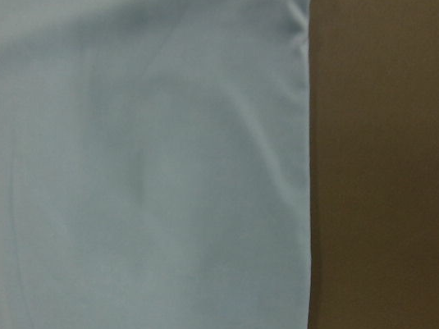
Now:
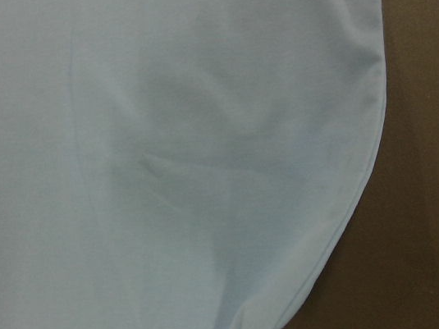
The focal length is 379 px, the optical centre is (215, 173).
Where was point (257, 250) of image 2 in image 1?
out of view
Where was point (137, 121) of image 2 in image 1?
[71, 266]
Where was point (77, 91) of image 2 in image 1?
[12, 230]
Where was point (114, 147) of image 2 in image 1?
[48, 290]
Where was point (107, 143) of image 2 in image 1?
[41, 287]
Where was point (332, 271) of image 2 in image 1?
out of view
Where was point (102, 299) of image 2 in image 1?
out of view
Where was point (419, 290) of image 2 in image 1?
out of view
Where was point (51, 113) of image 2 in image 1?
out of view
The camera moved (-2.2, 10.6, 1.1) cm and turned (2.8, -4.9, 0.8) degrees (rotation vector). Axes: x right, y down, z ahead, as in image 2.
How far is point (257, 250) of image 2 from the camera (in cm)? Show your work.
In image 1: out of view, so can't triangulate
Depth by eye ≈ 21.3 cm
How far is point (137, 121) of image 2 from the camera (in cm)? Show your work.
In image 1: (71, 266)
Lens distortion: small
Corrected for the turn = (71, 266) rotated by (-2.8, 4.9, -0.8) degrees = (107, 285)
Parallax in y = 285 - 121 = 164 px
Pixels from centre = 285 - 173 = 112 px
Depth = (focal length × move down - pixels from centre × move ahead) / parallax = (379 × 10.6 - 112 × 1.1) / 164 = (4017.4 - 123.2) / 164 = 3894.2 / 164 = 23.7 cm
